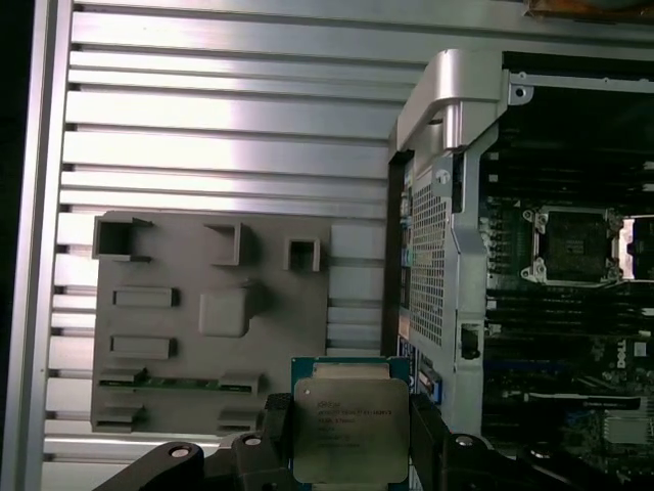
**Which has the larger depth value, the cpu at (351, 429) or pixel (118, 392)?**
pixel (118, 392)

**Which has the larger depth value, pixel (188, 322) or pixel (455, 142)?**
pixel (188, 322)

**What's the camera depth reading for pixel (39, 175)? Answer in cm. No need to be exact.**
39 centimetres

